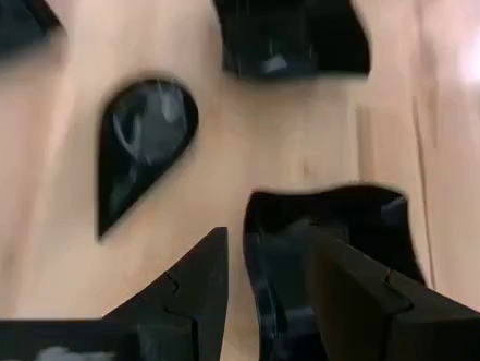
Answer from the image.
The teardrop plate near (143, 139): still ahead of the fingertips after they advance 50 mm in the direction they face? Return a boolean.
True
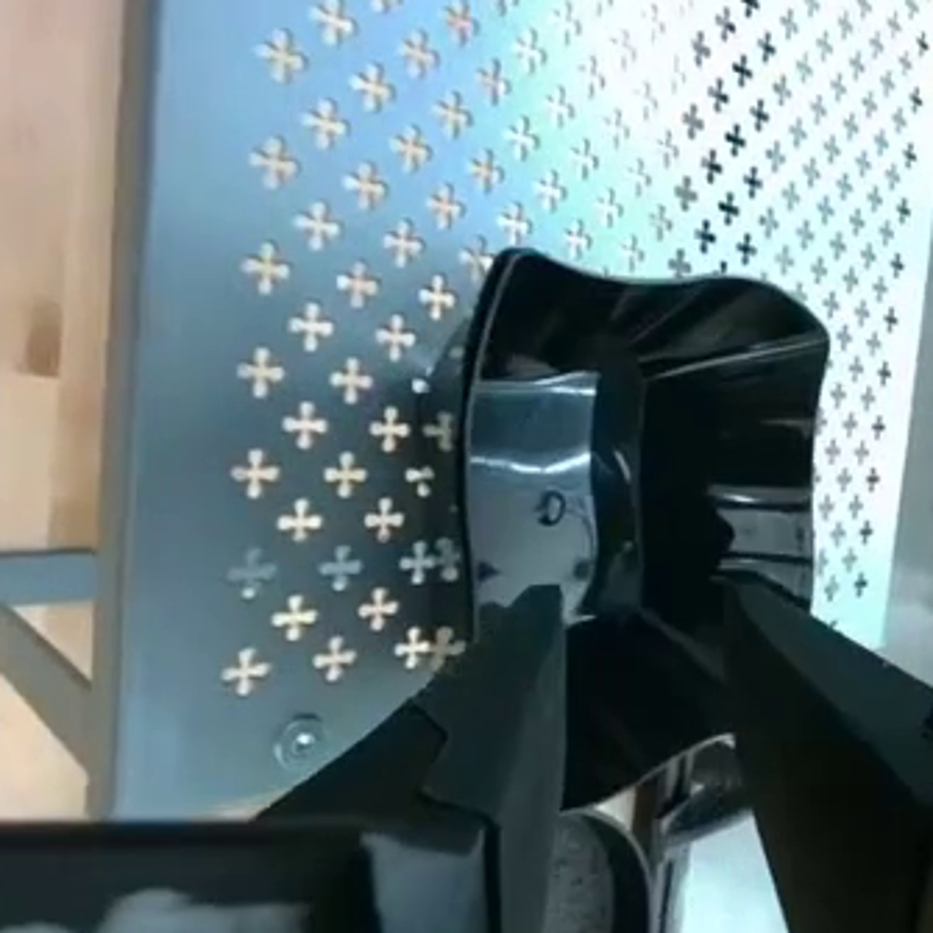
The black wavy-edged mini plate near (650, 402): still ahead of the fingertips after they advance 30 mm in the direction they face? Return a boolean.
True
